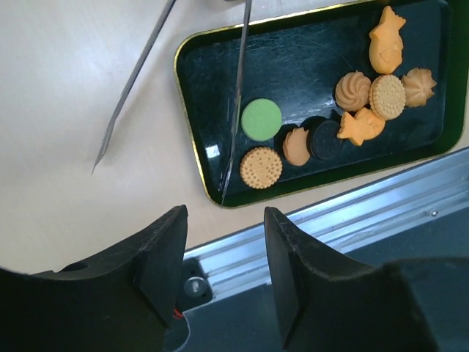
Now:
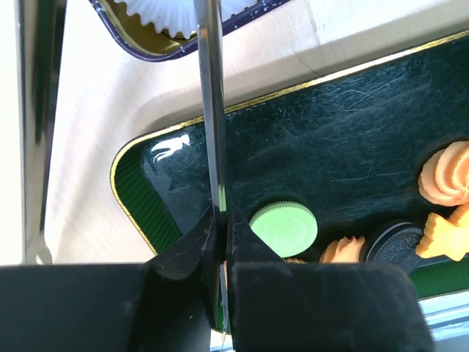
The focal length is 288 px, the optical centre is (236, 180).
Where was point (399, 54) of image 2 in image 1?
[319, 9]
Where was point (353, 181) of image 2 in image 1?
[301, 91]
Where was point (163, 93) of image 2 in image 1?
[204, 21]
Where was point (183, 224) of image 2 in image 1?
[200, 112]
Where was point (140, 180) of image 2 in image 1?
[182, 71]
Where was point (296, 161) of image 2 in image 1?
[270, 73]
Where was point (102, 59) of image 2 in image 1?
out of view
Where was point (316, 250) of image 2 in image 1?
[280, 143]
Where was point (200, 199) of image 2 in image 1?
[213, 93]
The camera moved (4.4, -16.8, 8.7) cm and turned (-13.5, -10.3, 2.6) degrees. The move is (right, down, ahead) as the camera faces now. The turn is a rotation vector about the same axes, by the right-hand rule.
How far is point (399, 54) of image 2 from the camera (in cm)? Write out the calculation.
Same point in image 1: (319, 9)
Lens distortion: small
With the camera's turn undone = (319, 9) rotated by (13.5, 10.3, -2.6) degrees = (392, -127)
Parallax in y = -127 − 54 = -181 px
Pixels from centre = -127 − 180 = -307 px
Depth = (focal length × move down − pixels from centre × move ahead) ÷ parallax = (288 × (-16.8) − (-307) × 8.7) ÷ (-181) = (-4838.4 − (-2670.9)) ÷ (-181) = -2167.5 ÷ (-181) = 12.0 cm
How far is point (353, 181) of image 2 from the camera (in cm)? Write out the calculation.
Same point in image 1: (301, 91)
Lens distortion: small
With the camera's turn undone = (301, 91) rotated by (13.5, 10.3, -2.6) degrees = (363, -5)
Parallax in y = -5 − 181 = -186 px
Pixels from centre = -5 − 180 = -185 px
Depth = (focal length × move down − pixels from centre × move ahead) ÷ parallax = (288 × (-16.8) − (-185) × 8.7) ÷ (-186) = (-4838.4 − (-1609.5)) ÷ (-186) = -3228.9 ÷ (-186) = 17.4 cm
